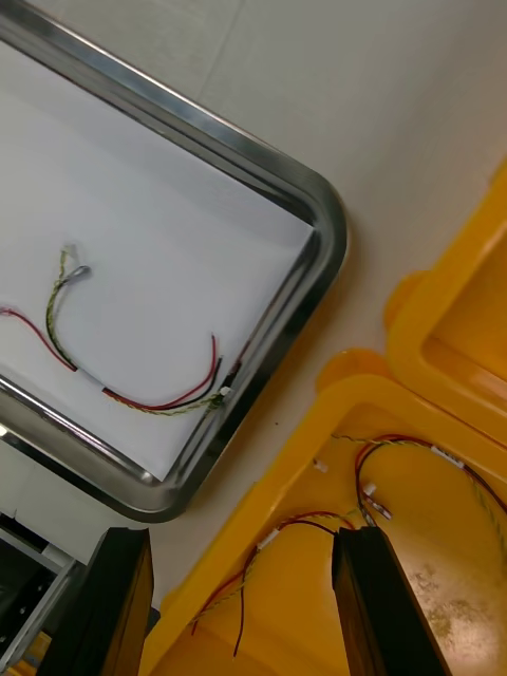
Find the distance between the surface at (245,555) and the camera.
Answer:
31.9 cm
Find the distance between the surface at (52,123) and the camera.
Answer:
25.6 cm
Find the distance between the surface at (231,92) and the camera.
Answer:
23.4 cm
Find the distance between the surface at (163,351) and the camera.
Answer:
28.4 cm
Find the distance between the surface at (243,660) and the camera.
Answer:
34.6 cm
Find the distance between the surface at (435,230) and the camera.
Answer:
23.6 cm
